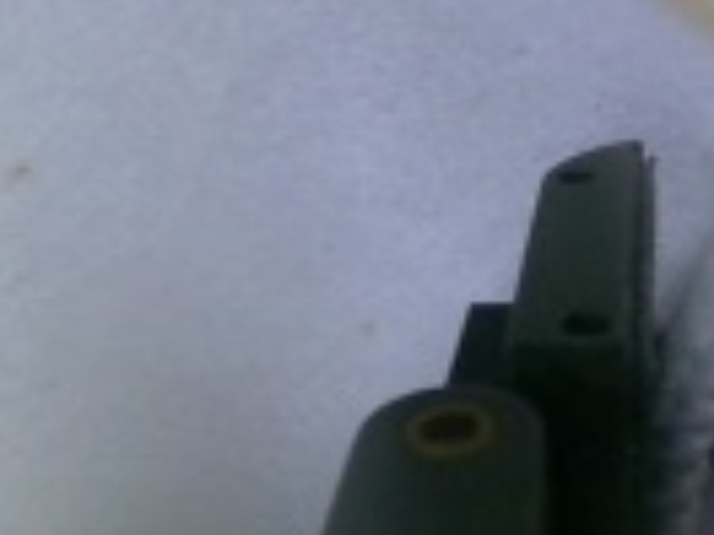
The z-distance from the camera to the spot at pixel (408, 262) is 13.5 centimetres.
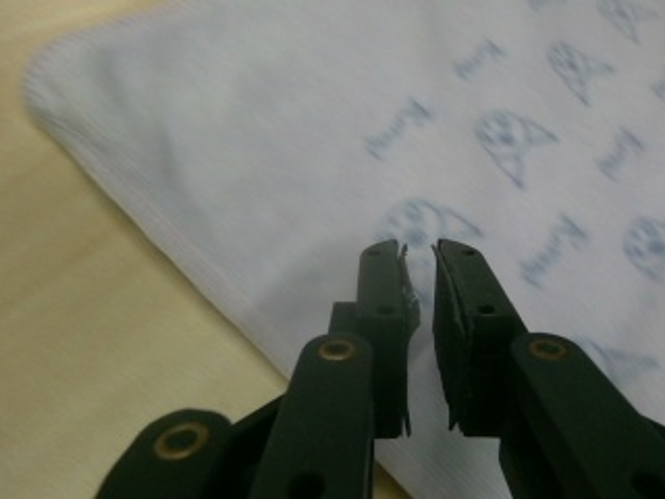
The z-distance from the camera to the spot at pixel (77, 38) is 14.9 centimetres.
